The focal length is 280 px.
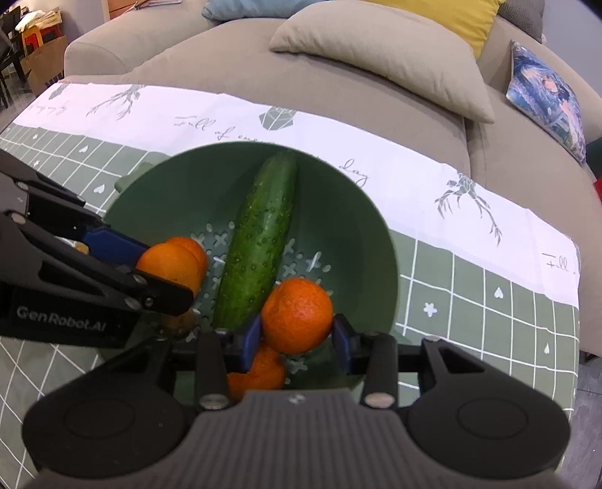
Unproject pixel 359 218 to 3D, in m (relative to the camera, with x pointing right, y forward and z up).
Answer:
(0.045, 0.201, 0.026)

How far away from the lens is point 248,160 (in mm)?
220

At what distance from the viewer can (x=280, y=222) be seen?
18.9 cm

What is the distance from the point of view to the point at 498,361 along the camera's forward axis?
8.70 inches

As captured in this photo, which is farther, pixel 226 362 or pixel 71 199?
pixel 71 199

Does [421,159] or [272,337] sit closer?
[272,337]

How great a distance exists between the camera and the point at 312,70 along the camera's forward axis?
0.435m

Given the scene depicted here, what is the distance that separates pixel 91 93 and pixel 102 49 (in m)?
0.198

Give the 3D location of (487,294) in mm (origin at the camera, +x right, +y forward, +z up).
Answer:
(210, 259, -45)

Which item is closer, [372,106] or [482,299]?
[482,299]

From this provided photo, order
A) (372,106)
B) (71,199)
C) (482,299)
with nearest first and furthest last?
(71,199) < (482,299) < (372,106)

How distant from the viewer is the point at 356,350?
4.00 inches

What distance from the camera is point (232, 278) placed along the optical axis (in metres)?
0.185

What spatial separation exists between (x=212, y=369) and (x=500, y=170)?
0.527 meters

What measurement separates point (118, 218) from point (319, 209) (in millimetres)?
156

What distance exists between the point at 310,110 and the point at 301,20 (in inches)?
10.35

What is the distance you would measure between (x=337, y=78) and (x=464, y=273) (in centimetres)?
38.6

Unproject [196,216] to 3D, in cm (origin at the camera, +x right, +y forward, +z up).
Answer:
(-8.9, 23.9, 3.3)

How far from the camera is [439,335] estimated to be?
0.757ft

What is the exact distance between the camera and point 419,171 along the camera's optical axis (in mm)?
339

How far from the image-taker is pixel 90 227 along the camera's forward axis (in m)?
0.130

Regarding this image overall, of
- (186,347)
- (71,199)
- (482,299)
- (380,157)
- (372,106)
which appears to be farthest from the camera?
(372,106)

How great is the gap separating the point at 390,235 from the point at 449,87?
0.407 metres
